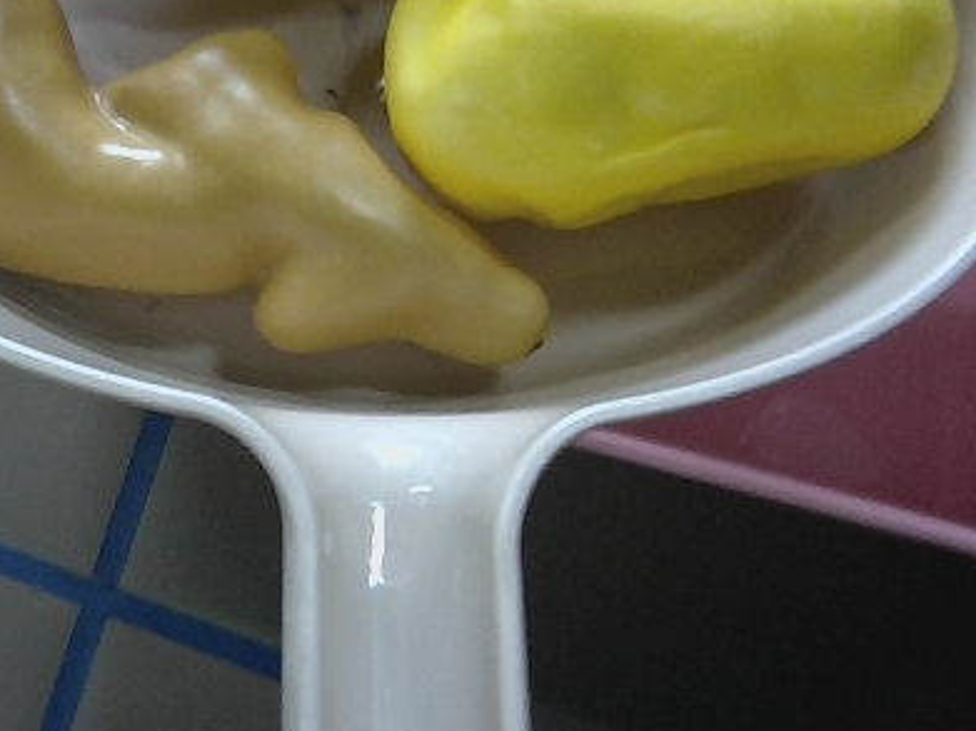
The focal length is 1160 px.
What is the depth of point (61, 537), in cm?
39.6
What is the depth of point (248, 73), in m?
0.187
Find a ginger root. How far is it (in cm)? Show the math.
Location: (193, 178)
Opposite edges: (124, 291), (238, 32)
Span in the image = sqrt((238 - 124)^2 + (291 - 32)^2) = 283 px
Real span: about 4.6 cm
Depth = focal length * real span / span in the image = 1160 * 4.6 / 283 = 18.9 cm
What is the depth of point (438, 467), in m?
0.143
